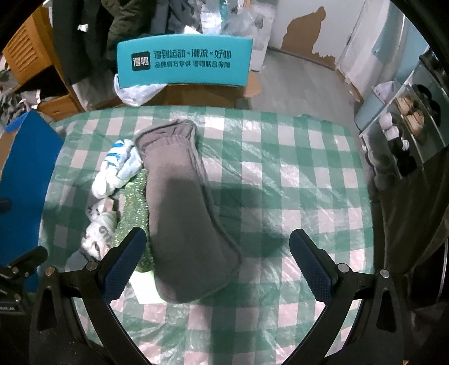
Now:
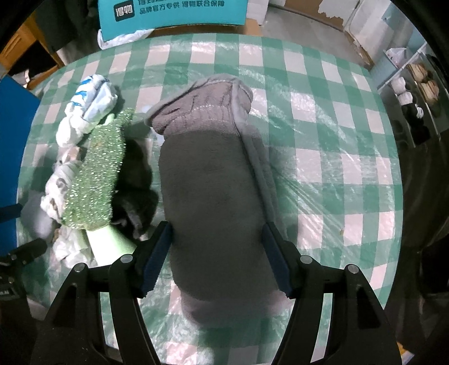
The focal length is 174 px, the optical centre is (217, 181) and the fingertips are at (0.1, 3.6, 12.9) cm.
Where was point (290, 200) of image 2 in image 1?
[276, 248]
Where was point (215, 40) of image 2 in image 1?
[224, 116]
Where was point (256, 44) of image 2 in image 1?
[256, 120]
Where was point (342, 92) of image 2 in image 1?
[323, 157]
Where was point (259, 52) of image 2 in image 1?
[258, 128]
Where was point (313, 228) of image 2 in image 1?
[293, 267]
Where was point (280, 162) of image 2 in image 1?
[270, 221]
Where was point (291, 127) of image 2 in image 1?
[279, 193]
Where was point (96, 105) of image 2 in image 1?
[129, 167]
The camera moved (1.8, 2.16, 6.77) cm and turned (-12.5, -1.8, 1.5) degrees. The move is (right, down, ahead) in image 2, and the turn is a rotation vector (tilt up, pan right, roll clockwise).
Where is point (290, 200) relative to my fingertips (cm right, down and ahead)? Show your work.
Match in image 1: (276, 248)
Lens distortion: too large to triangulate
Estimated depth ≈ 15.8 cm
Right of the camera ≈ 7.1 cm
Down from the camera ≈ 1.9 cm
Offset = (right, down, depth) - fingertips = (7.1, 1.9, 15.8) - (0.1, 3.6, 12.9) = (7.0, -1.7, 2.9) cm
Between the fingers? no
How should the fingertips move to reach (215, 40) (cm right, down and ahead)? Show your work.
Match in image 1: (224, 116)
Lens distortion: too large to triangulate
Estimated depth ≈ 16.9 cm
Right of the camera ≈ -0.3 cm
Down from the camera ≈ -18.2 cm
Offset = (right, down, depth) - fingertips = (-0.3, -18.2, 16.9) - (0.1, 3.6, 12.9) = (-0.4, -21.8, 4.0) cm
Between the fingers? no
